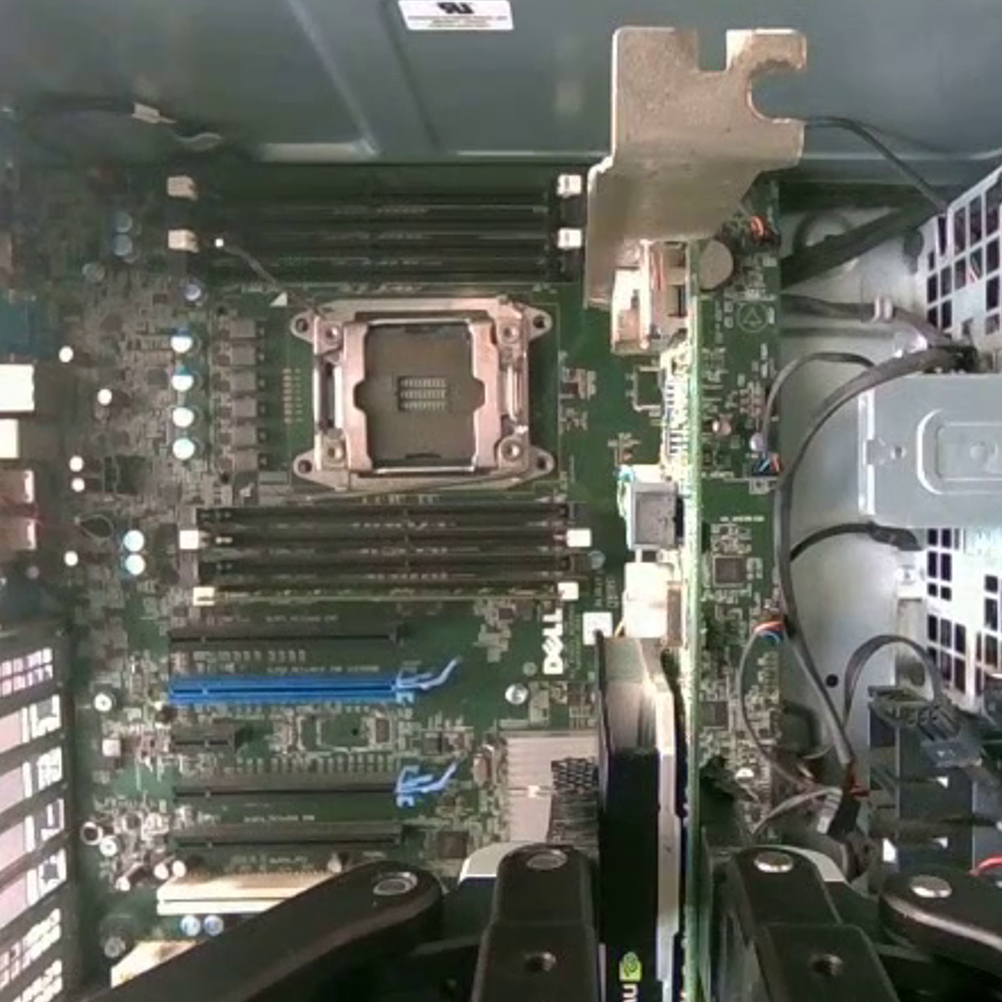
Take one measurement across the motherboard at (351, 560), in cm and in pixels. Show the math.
Actual size ≈ 28.1 cm
Edges: (63, 568), (769, 550)
Apparent size = √((769 - 63)² + (568 - 550)²) = 706 px
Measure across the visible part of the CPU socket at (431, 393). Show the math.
Actual size ≈ 8.3 cm
Edges: (316, 396), (528, 392)
Apparent size = √((528 - 316)² + (396 - 392)²) = 212 px
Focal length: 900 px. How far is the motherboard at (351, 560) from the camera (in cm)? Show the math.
Depth = focal length × actual size / apparent size = 900 × 28.1 / 706 = 35.8 cm
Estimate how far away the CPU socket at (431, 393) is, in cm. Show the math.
Depth = focal length × actual size / apparent size = 900 × 8.3 / 212 = 35.2 cm
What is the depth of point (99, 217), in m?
0.349
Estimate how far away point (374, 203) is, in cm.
35.3
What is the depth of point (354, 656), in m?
0.356
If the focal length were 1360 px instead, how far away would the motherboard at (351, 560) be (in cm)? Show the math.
Depth = focal length × actual size / apparent size = 1360 × 28.1 / 706 = 54.1 cm
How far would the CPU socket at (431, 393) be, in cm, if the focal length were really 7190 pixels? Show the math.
Depth = focal length × actual size / apparent size = 7190 × 8.3 / 212 = 281.5 cm
